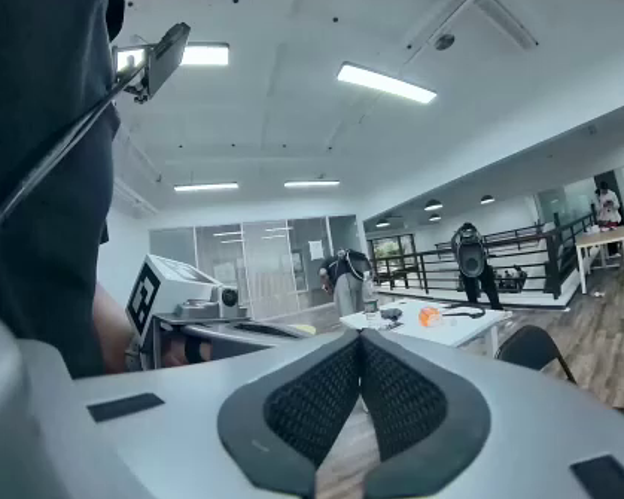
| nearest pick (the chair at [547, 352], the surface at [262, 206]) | The chair at [547, 352] |
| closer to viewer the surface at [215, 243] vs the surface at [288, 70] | The surface at [288, 70] |
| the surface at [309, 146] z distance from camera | 459 centimetres |
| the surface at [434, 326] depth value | 105 centimetres |
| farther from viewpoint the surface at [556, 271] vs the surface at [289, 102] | The surface at [289, 102] |
